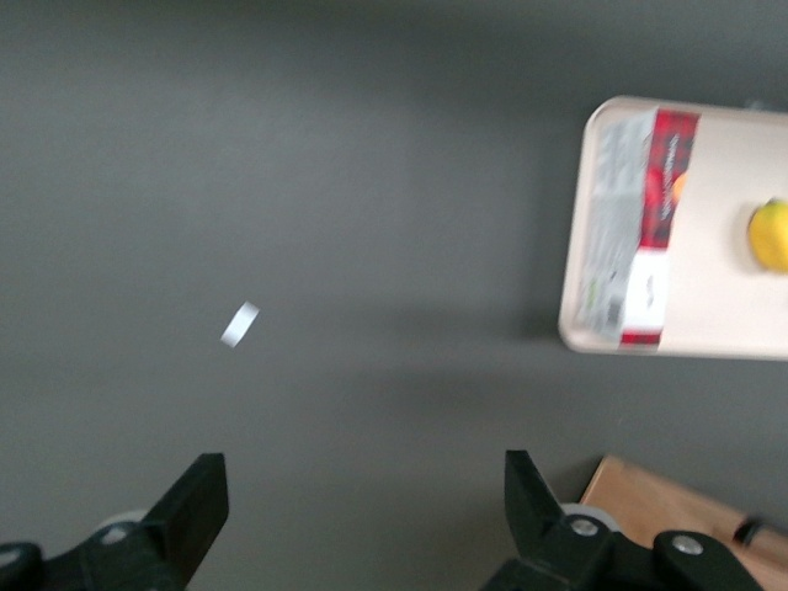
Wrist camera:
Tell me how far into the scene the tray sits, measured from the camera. 0.552 metres
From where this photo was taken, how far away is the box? 0.426 metres
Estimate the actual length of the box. 0.206 metres
